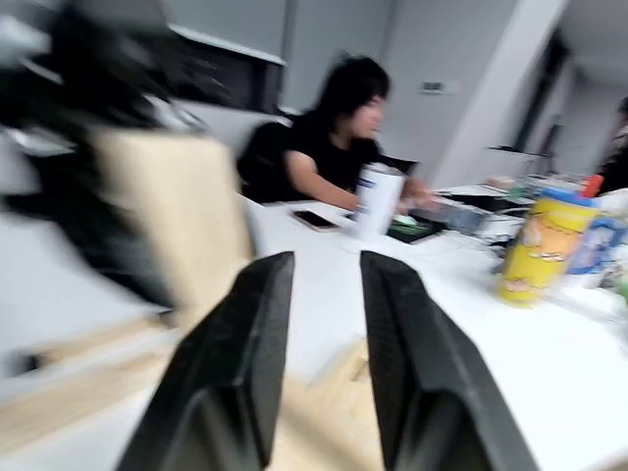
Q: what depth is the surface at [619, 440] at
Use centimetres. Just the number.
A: 30.2
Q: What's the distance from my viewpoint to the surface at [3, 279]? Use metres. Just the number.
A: 0.370
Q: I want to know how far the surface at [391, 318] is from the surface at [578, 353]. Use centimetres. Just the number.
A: 54.7
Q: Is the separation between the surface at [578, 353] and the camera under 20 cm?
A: no
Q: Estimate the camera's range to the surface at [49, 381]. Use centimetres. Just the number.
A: 25.5
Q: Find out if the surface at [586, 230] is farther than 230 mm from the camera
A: yes
